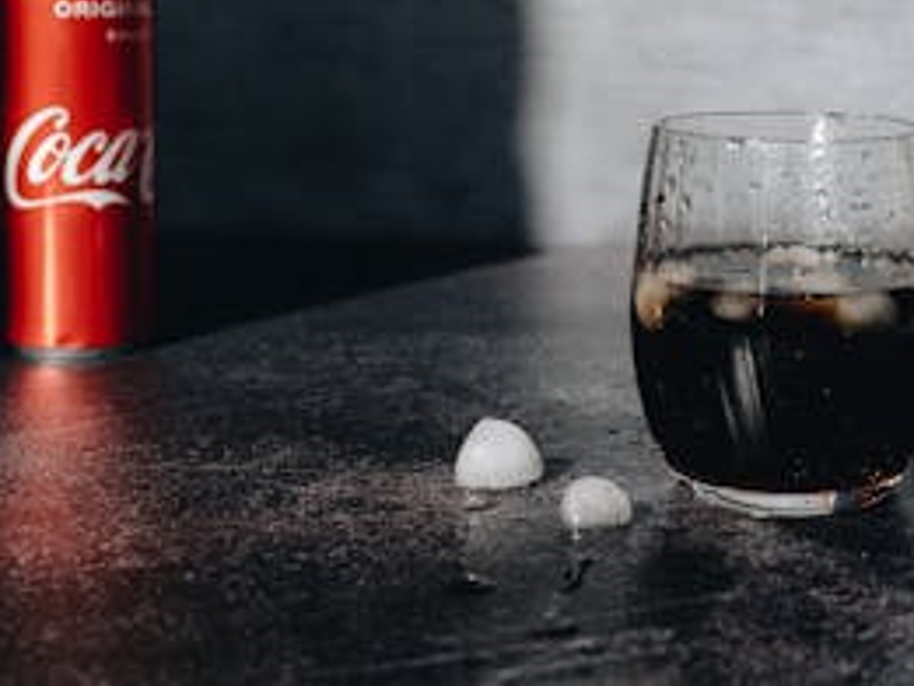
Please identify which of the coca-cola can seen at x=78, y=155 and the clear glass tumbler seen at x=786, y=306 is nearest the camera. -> the clear glass tumbler
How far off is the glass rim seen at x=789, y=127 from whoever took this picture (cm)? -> 79.2 cm
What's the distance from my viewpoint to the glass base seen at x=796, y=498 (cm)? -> 73.3 cm
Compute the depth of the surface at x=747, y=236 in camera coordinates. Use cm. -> 73.5 cm
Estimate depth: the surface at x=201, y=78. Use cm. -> 117.9 cm
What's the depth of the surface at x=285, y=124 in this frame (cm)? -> 118.3 cm
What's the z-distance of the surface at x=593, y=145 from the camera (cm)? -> 117.6 cm
